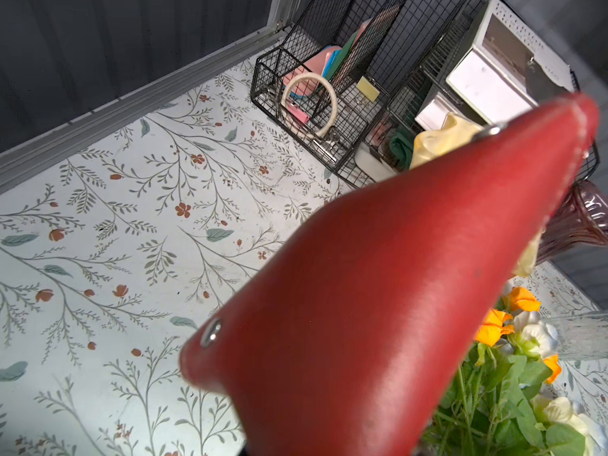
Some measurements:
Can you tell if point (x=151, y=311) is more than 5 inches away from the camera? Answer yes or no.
Yes

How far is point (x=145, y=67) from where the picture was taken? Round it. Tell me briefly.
Around 16 inches.

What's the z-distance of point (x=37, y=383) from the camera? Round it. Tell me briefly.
About 10 inches from the camera.

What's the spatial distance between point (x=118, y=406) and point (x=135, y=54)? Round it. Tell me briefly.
16 inches

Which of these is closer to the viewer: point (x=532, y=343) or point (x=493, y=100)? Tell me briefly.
It's point (x=493, y=100).

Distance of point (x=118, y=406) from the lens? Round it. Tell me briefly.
10 inches from the camera.

